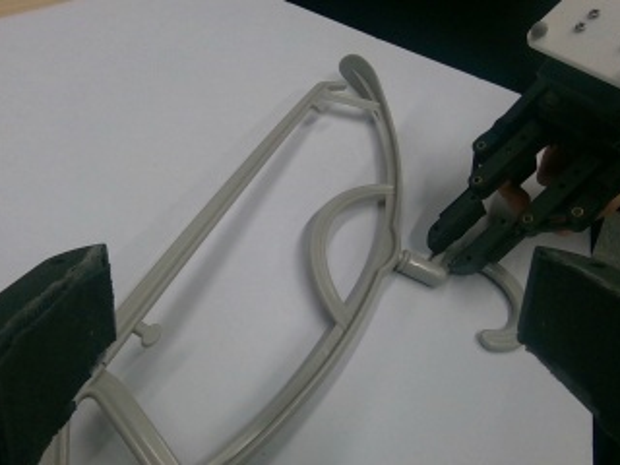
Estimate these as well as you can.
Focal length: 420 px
**Question:** i need the depth for pixel x=51, y=372
**Answer:** 6.4 cm.

**Question:** depth of pixel x=24, y=49
**Answer:** 32.4 cm.

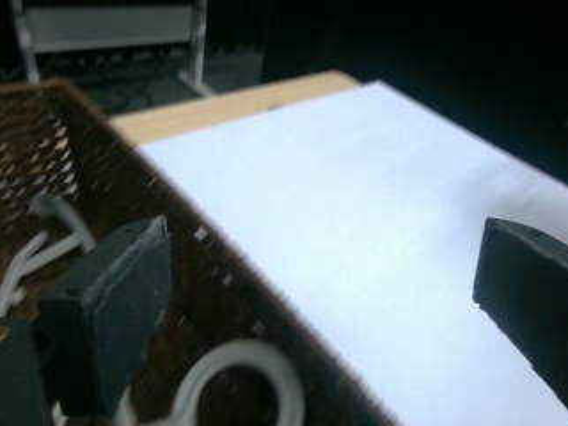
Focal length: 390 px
**Question:** i need the depth for pixel x=103, y=309
**Answer:** 6.4 cm.

**Question:** depth of pixel x=228, y=341
**Answer:** 24.8 cm.

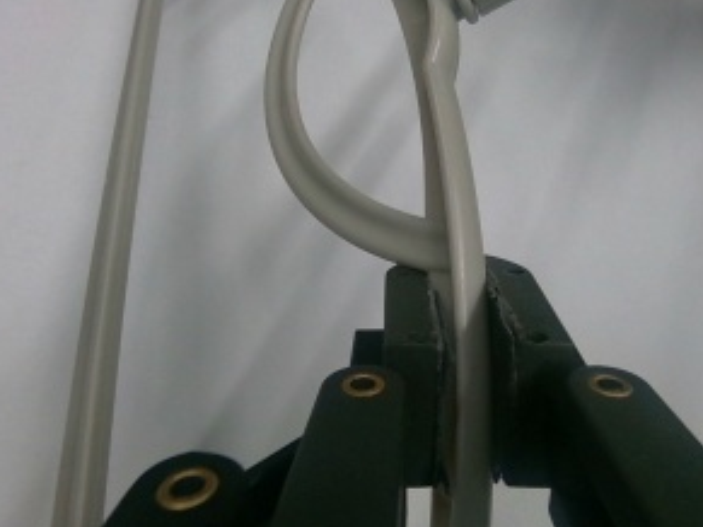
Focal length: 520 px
**Question:** i need the depth for pixel x=351, y=255
**Answer:** 18.6 cm.

**Question:** depth of pixel x=590, y=250
**Answer:** 19.5 cm.

